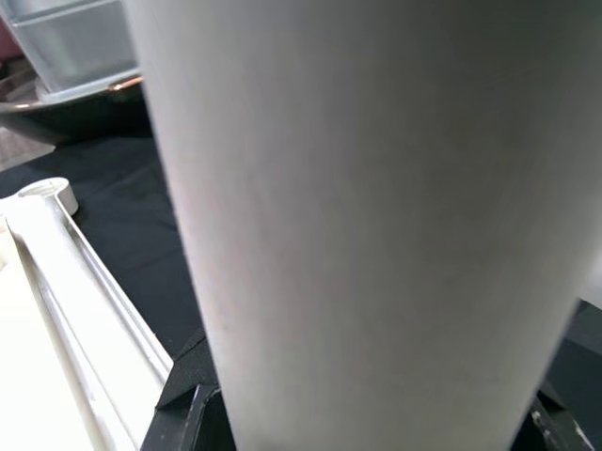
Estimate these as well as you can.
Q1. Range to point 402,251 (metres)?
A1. 0.047 metres.

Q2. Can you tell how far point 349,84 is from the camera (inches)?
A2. 1.6 inches.

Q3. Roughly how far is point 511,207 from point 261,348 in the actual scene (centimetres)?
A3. 3.9 centimetres.

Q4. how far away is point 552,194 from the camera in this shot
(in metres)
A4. 0.044 metres.

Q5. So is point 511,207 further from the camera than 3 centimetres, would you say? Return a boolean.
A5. True

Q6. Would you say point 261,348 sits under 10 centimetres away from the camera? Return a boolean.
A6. True

